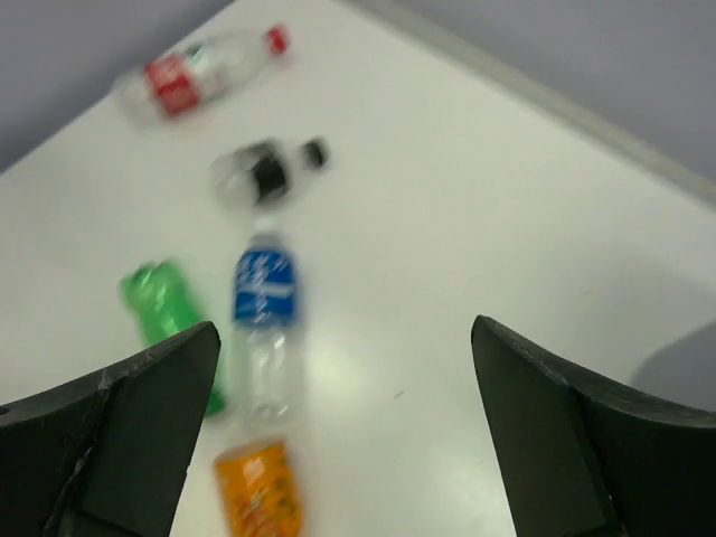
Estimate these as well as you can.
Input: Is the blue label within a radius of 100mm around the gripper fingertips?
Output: no
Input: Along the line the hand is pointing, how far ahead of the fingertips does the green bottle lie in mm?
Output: 187mm
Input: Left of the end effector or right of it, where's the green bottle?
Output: left
